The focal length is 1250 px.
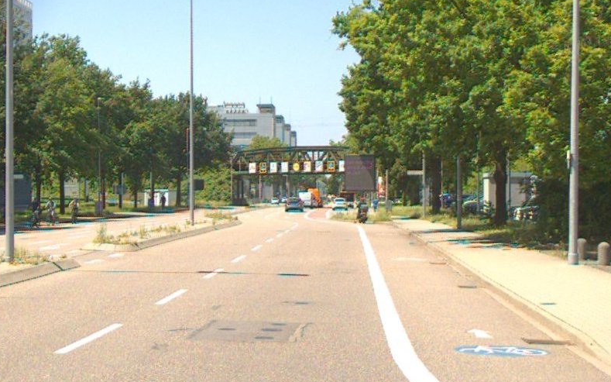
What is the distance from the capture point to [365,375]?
36.6 feet

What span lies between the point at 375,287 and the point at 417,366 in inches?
444

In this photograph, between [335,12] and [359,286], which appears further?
[335,12]

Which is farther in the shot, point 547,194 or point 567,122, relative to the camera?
point 547,194

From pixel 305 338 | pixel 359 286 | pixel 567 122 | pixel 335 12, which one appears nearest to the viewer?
pixel 305 338

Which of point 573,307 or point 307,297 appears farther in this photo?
point 307,297

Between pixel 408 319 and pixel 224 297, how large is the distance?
158 inches

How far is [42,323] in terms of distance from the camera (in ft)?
49.0

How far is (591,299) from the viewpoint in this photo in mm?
18944

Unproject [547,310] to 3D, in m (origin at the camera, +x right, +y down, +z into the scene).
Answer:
(3.27, 1.55, 17.33)

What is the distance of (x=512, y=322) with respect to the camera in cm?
1665

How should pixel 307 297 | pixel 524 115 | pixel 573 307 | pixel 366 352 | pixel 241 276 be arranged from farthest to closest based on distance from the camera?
pixel 524 115, pixel 241 276, pixel 307 297, pixel 573 307, pixel 366 352

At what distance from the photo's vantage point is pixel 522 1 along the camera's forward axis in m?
36.7

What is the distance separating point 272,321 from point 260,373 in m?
5.16

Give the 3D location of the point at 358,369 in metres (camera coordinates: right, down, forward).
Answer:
(0.48, 1.55, 11.43)

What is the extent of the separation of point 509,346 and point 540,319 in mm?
3734

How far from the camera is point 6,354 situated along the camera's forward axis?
38.7 feet

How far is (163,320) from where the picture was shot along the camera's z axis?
15998 millimetres

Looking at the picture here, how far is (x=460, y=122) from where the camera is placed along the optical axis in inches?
1724

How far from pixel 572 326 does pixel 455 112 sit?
83.3 ft

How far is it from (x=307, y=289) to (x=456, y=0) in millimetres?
21572

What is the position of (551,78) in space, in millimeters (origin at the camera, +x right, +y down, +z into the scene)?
(5621, -2451, 29239)

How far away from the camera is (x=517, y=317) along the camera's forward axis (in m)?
17.5
